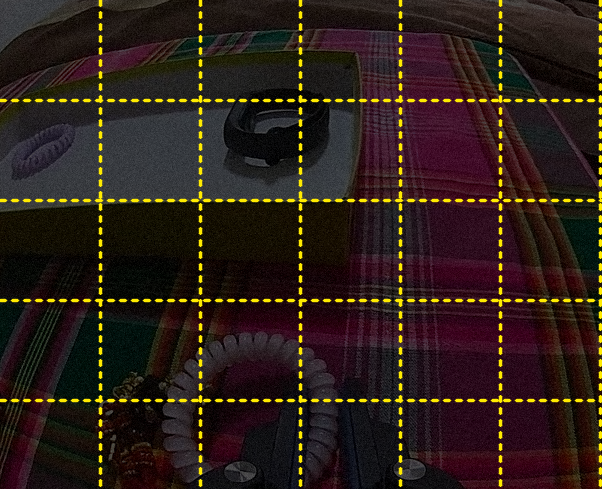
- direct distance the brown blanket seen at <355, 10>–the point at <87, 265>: 0.655 metres.
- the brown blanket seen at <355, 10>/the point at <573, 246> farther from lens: The brown blanket seen at <355, 10>.
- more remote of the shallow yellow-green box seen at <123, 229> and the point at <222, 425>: The shallow yellow-green box seen at <123, 229>.
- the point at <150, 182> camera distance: 0.207 metres.
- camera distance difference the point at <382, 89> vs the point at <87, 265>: 0.096 metres.
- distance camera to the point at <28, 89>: 0.377 metres.
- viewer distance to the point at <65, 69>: 0.394 metres.
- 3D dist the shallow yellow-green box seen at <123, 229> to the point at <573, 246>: 0.198 metres.
